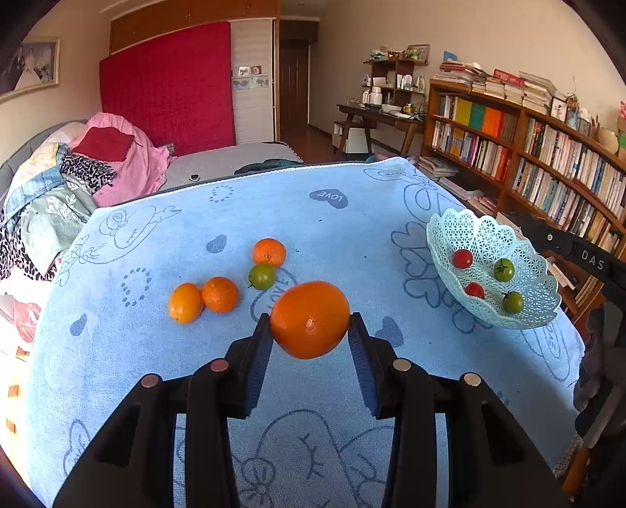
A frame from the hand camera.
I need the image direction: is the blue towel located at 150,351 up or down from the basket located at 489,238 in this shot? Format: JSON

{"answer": "down"}

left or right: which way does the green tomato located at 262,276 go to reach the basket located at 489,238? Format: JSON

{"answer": "right"}

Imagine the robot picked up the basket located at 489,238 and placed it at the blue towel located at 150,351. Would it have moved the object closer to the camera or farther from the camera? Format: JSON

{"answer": "closer"}

